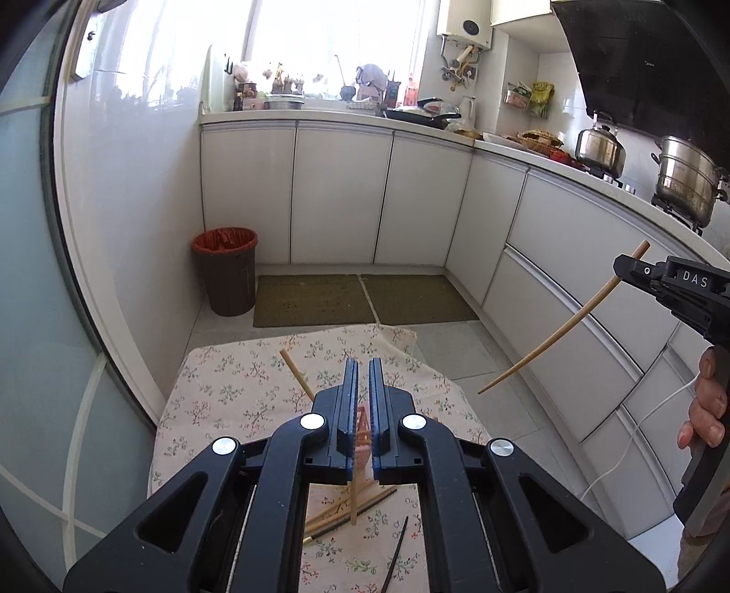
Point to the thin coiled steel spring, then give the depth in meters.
no thin coiled steel spring in view
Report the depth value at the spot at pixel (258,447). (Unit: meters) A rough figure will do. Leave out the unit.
0.07
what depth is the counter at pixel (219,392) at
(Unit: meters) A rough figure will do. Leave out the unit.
0.48
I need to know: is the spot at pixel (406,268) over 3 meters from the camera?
no
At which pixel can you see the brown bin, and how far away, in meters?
(226,278), 0.94 meters
